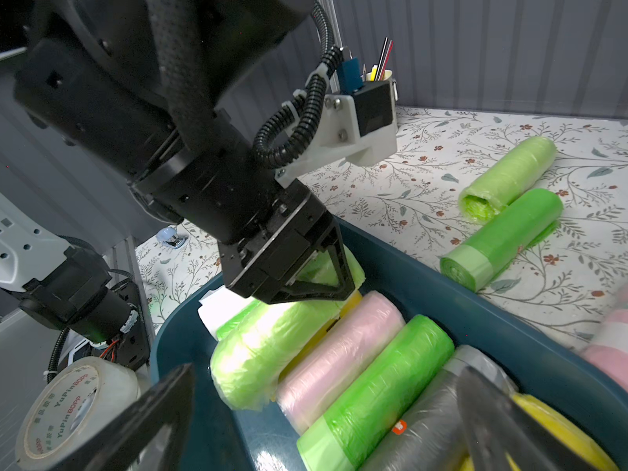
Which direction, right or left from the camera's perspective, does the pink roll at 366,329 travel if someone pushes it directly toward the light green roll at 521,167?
Right
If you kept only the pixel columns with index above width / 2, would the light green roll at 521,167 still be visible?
Yes
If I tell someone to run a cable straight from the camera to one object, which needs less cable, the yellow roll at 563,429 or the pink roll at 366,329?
The yellow roll
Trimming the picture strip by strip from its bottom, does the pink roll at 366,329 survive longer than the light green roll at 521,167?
No
